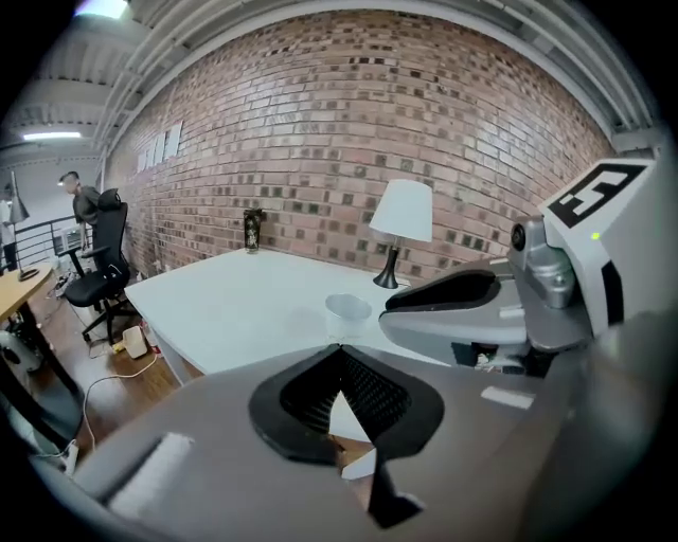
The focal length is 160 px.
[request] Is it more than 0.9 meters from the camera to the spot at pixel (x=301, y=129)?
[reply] No
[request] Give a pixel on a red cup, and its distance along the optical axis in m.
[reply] I can't see the red cup here.
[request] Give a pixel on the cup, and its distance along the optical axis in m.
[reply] (x=348, y=309), 0.290 meters
